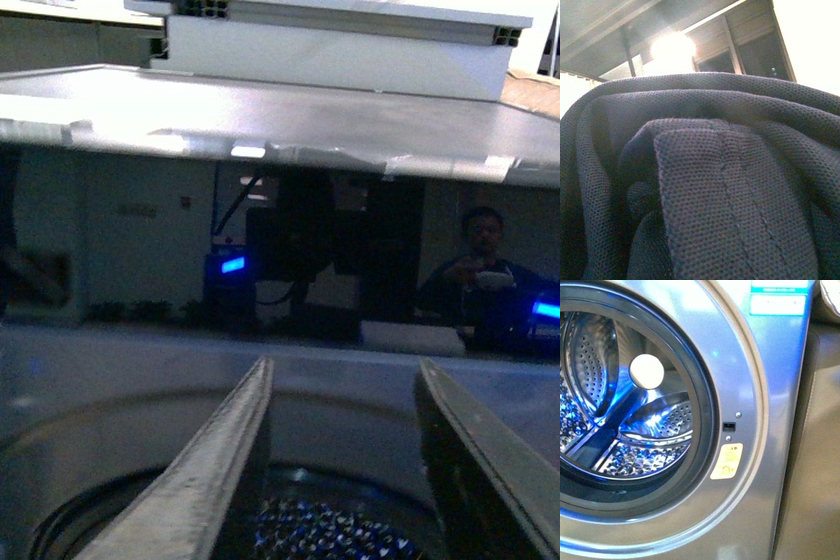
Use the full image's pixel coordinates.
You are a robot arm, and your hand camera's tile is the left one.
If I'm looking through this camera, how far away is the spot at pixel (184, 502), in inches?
2.4 in
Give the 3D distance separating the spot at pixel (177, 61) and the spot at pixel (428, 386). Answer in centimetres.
70.1 cm
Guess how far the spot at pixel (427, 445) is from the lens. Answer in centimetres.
9.0 cm
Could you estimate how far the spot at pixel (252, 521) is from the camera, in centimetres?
8.3 cm
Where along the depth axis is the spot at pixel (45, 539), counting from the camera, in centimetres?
34.1 cm
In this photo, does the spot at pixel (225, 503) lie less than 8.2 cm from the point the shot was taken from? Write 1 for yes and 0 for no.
1
